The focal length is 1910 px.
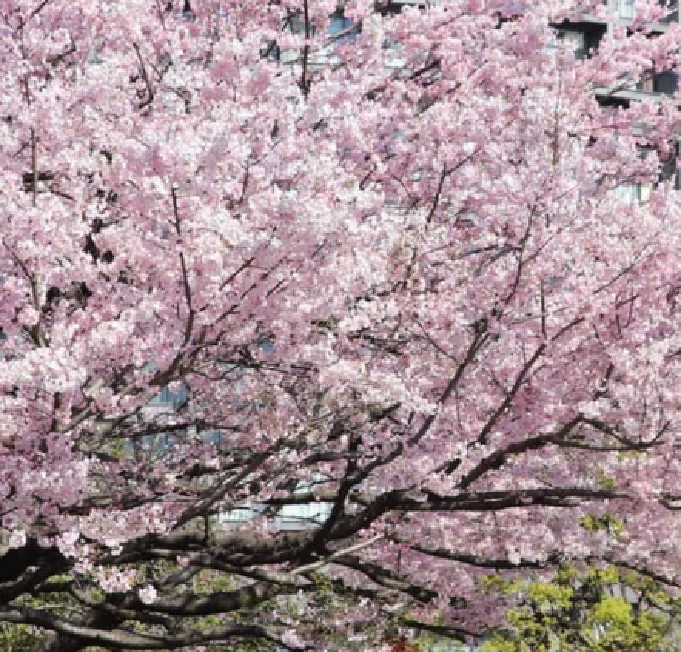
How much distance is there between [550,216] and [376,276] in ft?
5.29

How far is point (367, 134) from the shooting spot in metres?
15.4

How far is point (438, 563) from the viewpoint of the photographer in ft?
56.3

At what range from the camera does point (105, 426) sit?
13.8 metres

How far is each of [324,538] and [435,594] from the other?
2.85 meters

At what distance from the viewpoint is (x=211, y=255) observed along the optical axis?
11542mm

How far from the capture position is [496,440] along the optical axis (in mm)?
14135

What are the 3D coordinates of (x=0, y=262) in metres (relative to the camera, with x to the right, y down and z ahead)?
(-2.24, -0.42, 12.59)

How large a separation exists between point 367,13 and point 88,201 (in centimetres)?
552

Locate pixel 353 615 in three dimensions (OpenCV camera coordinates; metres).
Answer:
(0.14, 3.08, 20.32)

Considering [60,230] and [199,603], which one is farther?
[199,603]

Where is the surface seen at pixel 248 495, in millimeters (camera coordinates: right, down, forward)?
(-716, 1324, 14912)

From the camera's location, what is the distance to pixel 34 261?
39.8 ft

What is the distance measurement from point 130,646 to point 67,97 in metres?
5.48

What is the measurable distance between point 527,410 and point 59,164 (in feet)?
12.8

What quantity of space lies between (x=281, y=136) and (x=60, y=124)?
1.59m

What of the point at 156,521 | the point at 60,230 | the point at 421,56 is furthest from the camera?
the point at 421,56

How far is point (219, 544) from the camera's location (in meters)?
15.1

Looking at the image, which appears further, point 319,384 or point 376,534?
point 376,534

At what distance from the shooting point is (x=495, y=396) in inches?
559

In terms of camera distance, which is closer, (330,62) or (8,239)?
(8,239)

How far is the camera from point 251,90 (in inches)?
557

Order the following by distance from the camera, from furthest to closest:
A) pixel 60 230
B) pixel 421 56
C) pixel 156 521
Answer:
pixel 421 56
pixel 156 521
pixel 60 230
